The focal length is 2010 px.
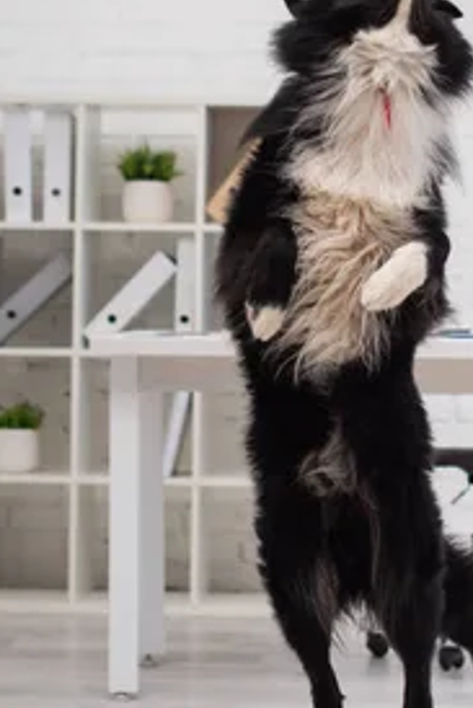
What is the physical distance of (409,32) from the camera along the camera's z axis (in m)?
3.04

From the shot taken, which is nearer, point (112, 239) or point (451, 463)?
point (451, 463)

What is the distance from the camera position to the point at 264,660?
513 centimetres

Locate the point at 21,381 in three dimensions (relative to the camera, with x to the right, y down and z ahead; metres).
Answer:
(-0.68, 0.08, 6.43)

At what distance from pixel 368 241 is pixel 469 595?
642 millimetres

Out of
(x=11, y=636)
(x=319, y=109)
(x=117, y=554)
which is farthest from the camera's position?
(x=11, y=636)

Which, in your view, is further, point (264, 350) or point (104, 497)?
point (104, 497)

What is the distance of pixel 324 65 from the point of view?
121 inches

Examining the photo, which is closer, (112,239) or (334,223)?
(334,223)

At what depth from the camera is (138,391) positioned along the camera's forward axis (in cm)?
457

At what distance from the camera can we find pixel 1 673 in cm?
491

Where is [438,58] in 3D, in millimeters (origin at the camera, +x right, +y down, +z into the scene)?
(310, -454, 3067)

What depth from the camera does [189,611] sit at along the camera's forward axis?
6.05 m

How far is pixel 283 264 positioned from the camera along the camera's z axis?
3.08m

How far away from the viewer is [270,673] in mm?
4928

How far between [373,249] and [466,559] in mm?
584

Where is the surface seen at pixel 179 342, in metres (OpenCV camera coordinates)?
(-0.12, -0.03, 4.42)

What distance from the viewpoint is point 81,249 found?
6.10 metres

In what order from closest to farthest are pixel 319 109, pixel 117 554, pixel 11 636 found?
pixel 319 109 → pixel 117 554 → pixel 11 636

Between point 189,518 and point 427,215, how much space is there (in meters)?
3.29

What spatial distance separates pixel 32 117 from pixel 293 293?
329 centimetres

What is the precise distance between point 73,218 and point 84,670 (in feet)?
5.53

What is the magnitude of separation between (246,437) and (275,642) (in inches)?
89.6
